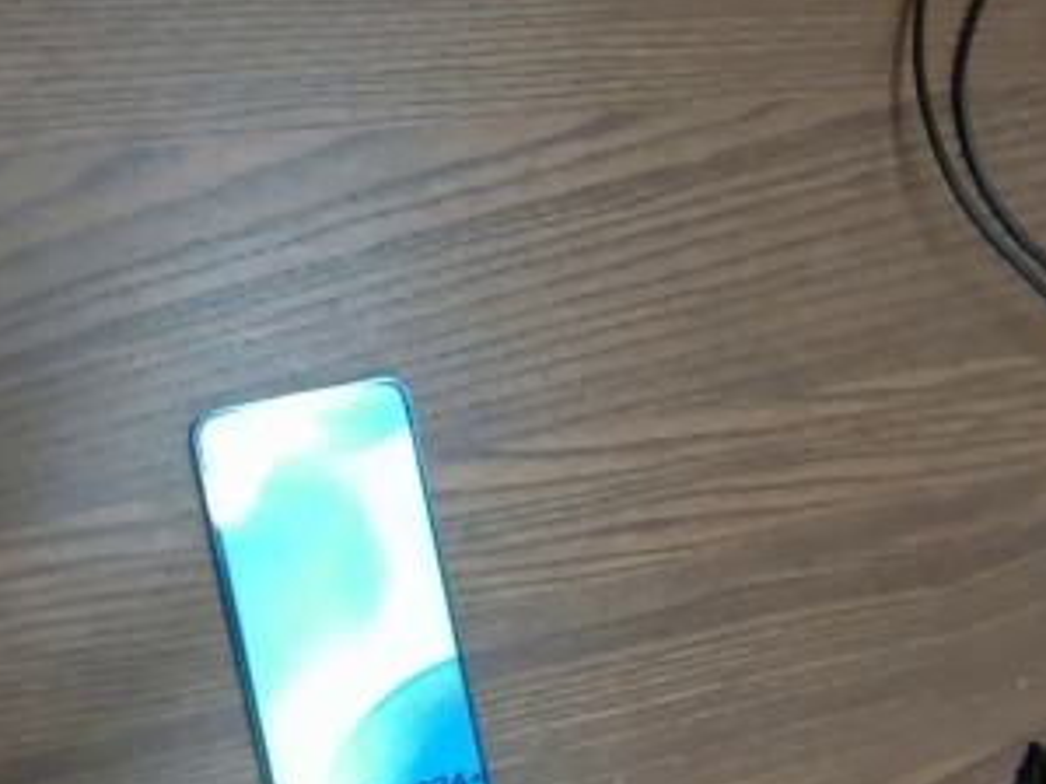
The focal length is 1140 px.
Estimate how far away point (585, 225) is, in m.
0.438
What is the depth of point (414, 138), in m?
0.417
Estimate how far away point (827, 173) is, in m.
0.475
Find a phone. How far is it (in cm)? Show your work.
Location: (309, 456)
Opposite edges: (235, 645), (447, 598)
Apparent size = √((447 - 235)² + (645 - 598)²) = 217 px
Real size ≈ 7.4 cm
Depth = focal length · real size / apparent size = 1140 · 7.4 / 217 = 38.9 cm
